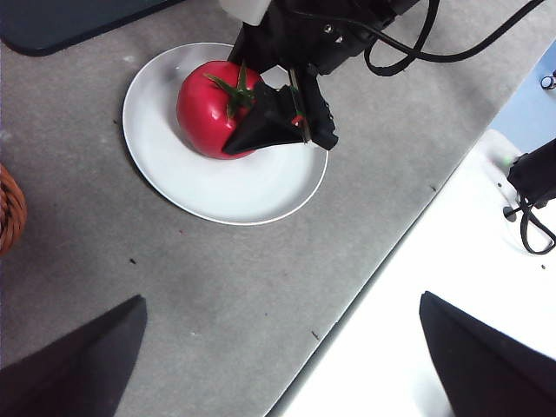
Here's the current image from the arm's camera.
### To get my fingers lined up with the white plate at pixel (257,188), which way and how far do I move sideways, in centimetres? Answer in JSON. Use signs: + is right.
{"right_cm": -2.6}

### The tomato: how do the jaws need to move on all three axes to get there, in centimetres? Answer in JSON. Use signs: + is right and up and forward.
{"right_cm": -5.7, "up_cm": 3.7, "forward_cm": 20.5}

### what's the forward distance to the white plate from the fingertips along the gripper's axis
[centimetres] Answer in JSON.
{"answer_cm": 23.7}

